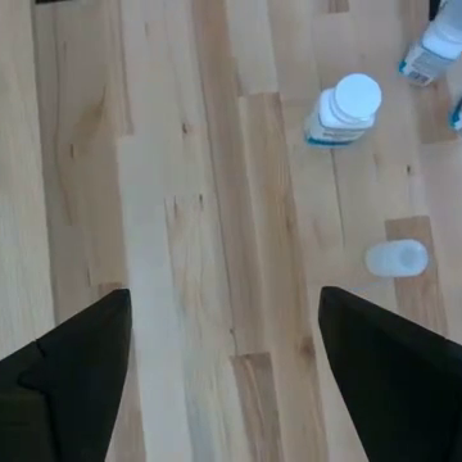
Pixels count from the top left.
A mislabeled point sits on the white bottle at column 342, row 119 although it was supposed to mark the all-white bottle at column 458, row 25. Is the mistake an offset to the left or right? left
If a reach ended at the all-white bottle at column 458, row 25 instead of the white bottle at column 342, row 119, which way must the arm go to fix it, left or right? left
